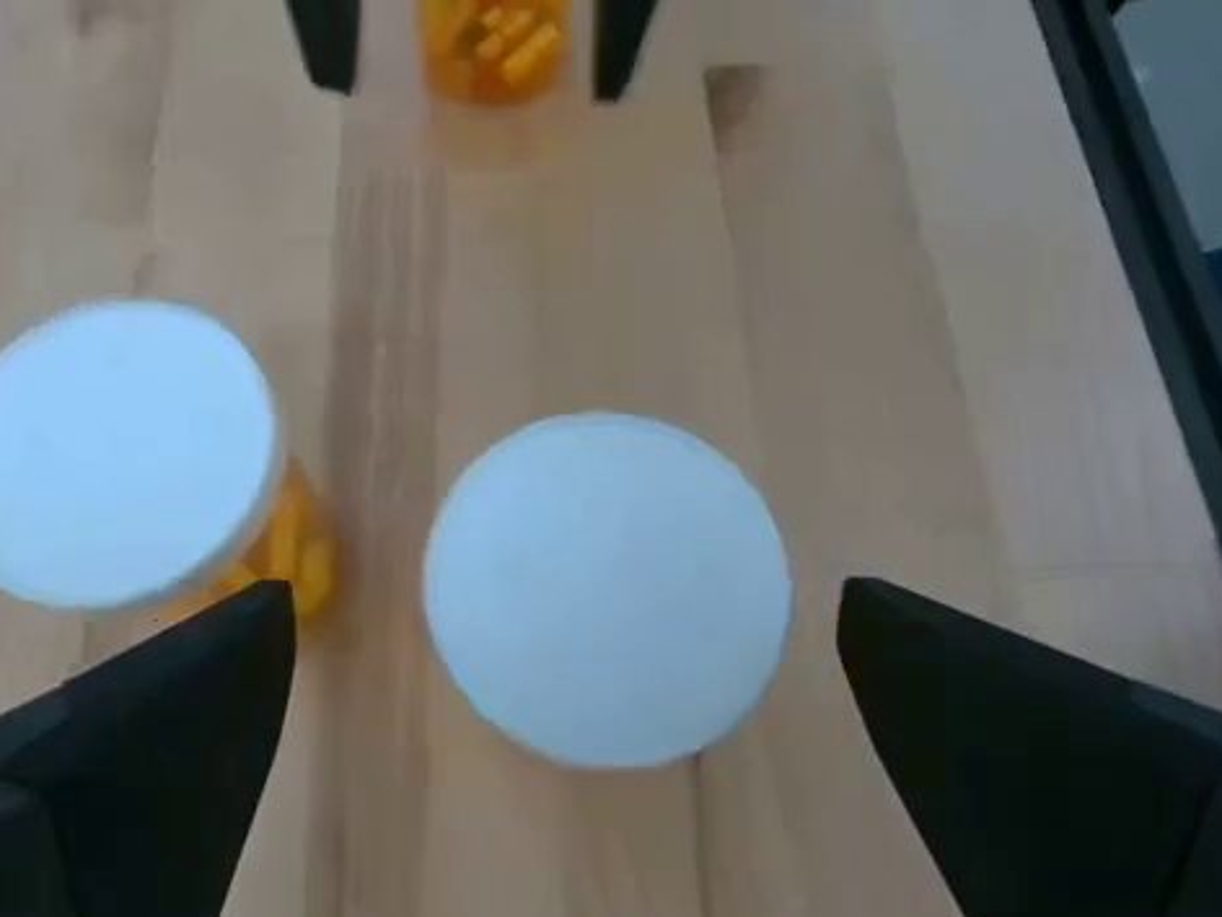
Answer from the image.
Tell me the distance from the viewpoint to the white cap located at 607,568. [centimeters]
That's 9.9 centimeters.
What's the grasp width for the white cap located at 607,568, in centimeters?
Somewhere near 4.2 centimeters.
